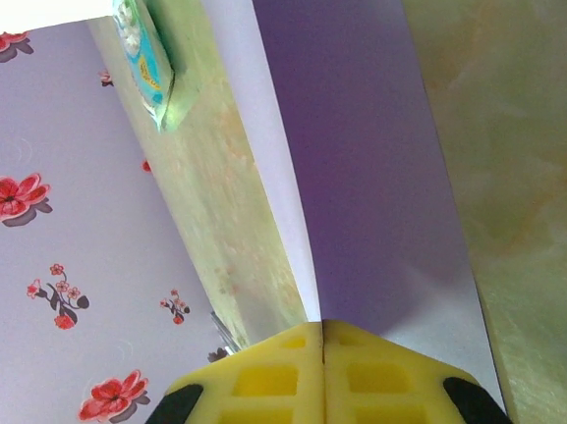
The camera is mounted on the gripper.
In the pointing direction, the distance still to close between the jaws and the paper at (342, 130) is twenty-one millimetres.
Taken left-right from the claw, the paper at (342, 130) is located five millimetres right.
From the hand camera's perspective, the paper at (342, 130) is offset from the gripper centerline by forty-six millimetres up.
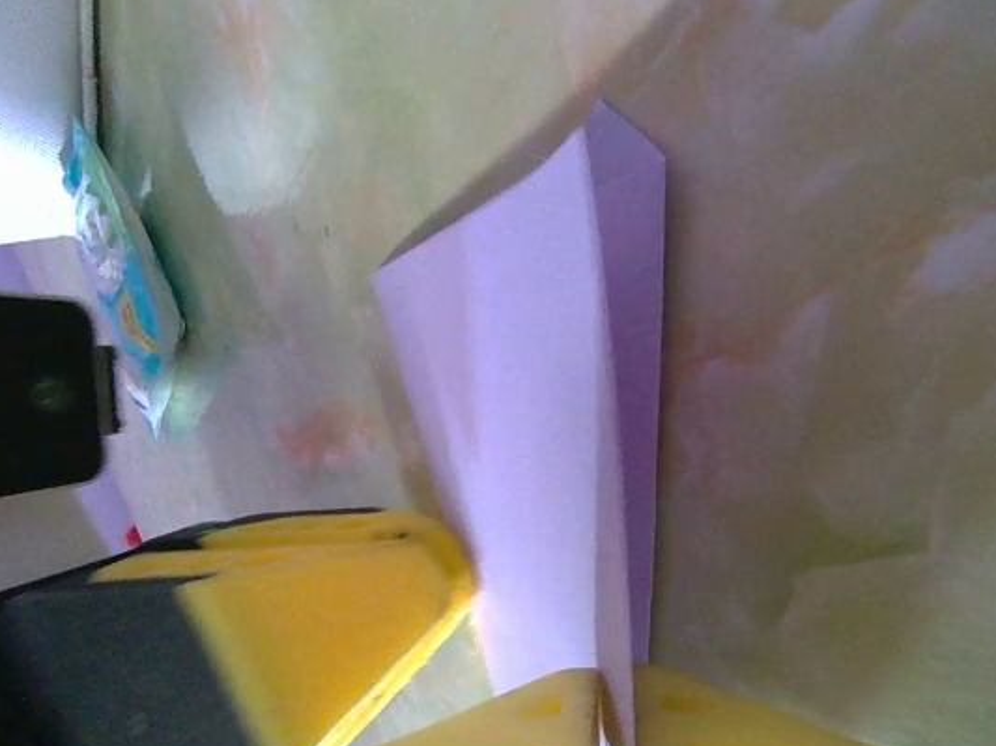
In the pointing direction, the distance still to close between the jaws and the paper at (537, 378) is thirty-four millimetres.
Taken left-right from the claw, the paper at (537, 378) is located eleven millimetres left.
From the hand camera's perspective, the teal-and-white packet at (124, 283) is offset from the gripper centerline by eleven millimetres up.
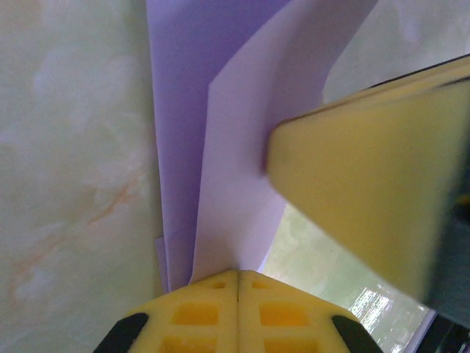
In the pointing direction, the distance still to close between the jaws and the paper at (242, 110) is eight millimetres.
From the hand camera's perspective, the paper at (242, 110) is offset from the gripper centerline by fifty millimetres up.
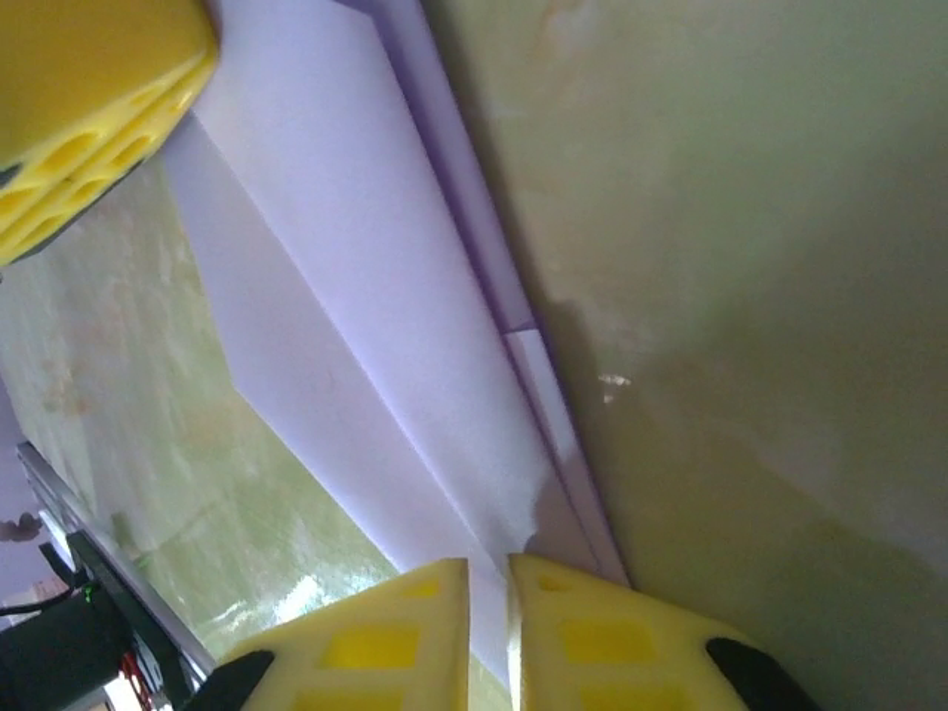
In the pointing direction, the distance still to close between the jaws and the long folded layers at (371, 326) is twenty-three millimetres.
From the hand camera's perspective, the long folded layers at (371, 326) is offset from the gripper centerline by thirty-five millimetres up.
